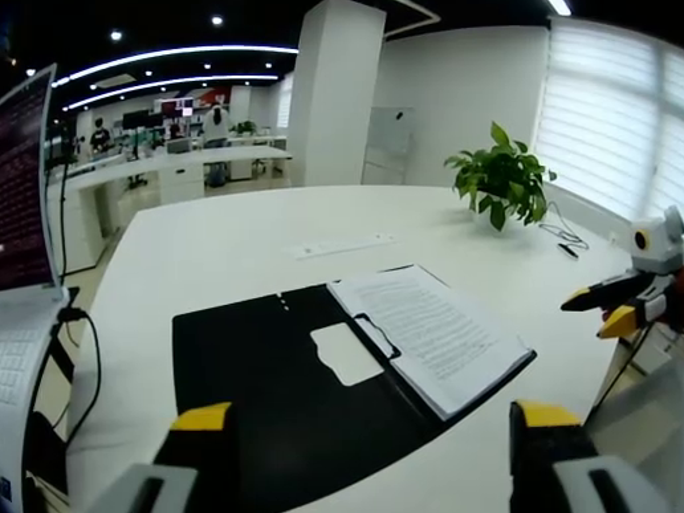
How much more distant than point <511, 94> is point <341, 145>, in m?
0.93 m

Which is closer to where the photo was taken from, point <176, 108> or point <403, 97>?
Point <403, 97>

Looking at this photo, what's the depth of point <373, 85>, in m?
2.73 m

